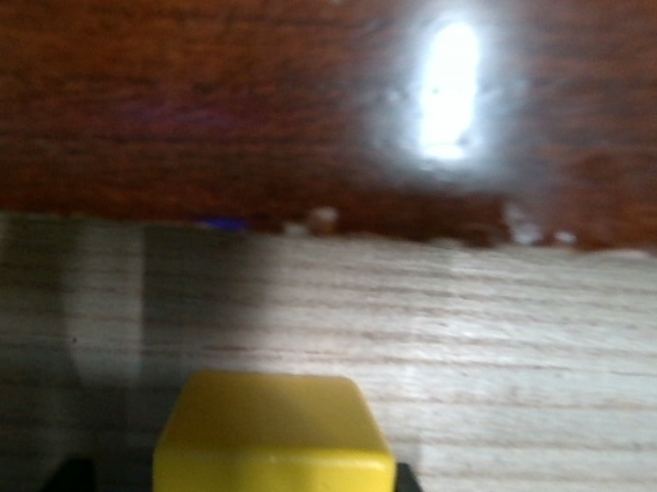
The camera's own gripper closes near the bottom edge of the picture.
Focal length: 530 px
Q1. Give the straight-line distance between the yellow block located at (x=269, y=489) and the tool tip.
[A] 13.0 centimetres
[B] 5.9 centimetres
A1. B

